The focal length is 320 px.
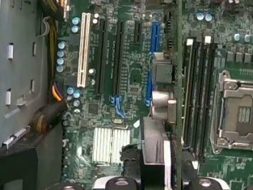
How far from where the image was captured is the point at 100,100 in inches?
15.22

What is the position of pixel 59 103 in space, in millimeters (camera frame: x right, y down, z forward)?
(-68, 9, 330)

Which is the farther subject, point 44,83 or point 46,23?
point 44,83

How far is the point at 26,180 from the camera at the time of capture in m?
0.28

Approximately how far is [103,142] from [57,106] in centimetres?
8.7

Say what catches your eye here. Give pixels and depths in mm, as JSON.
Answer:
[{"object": "gpu", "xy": [155, 162], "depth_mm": 127}, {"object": "motherboard", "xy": [122, 69], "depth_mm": 380}]

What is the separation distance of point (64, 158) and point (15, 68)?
0.16 meters

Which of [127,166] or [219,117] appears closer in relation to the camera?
[127,166]

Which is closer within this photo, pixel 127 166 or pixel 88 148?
pixel 127 166

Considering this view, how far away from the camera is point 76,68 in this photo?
1.247 feet

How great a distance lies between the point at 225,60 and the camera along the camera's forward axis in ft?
1.23

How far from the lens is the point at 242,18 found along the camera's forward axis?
0.37m

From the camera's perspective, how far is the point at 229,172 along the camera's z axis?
1.303ft

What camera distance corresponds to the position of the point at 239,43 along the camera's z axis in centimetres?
37.0

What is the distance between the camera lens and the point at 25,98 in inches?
12.35

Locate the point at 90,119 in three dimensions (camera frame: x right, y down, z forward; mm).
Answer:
(-43, 29, 391)

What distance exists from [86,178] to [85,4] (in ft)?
0.69

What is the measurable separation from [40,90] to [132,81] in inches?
4.21
